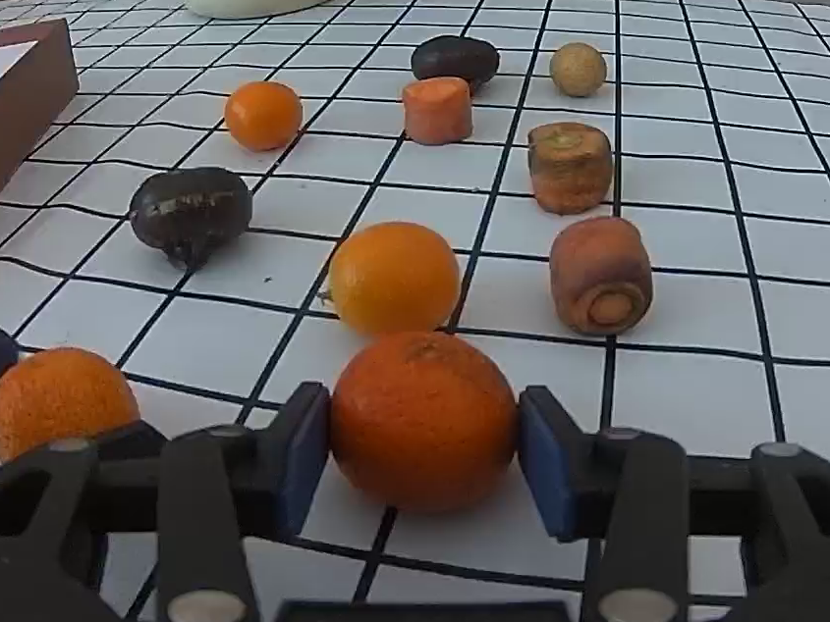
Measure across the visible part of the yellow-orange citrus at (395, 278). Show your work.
Actual span ≈ 3.7 cm
Endpoints: (326, 289), (458, 268)
Apparent span = √((458 − 326)² + (289 − 268)²) = 134 px
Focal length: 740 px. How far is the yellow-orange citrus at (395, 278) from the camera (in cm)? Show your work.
Distance = focal length × actual span ÷ apparent span = 740 × 3.7 ÷ 134 = 20.4 cm
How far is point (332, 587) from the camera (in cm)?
14.4
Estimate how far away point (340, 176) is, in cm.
29.8
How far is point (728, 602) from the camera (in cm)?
12.7
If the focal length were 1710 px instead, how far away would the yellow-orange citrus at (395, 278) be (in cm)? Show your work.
Distance = focal length × actual span ÷ apparent span = 1710 × 3.7 ÷ 134 = 47.2 cm
